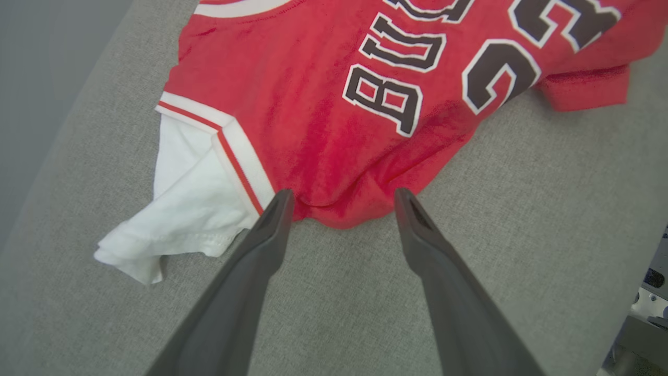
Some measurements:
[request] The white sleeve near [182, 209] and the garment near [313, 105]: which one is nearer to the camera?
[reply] white sleeve
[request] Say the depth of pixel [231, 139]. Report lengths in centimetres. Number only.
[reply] 14.6
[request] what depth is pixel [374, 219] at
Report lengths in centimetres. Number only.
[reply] 17.1
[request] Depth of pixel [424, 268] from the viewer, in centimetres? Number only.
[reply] 7.9
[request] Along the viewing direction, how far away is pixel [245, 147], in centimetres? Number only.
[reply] 14.6
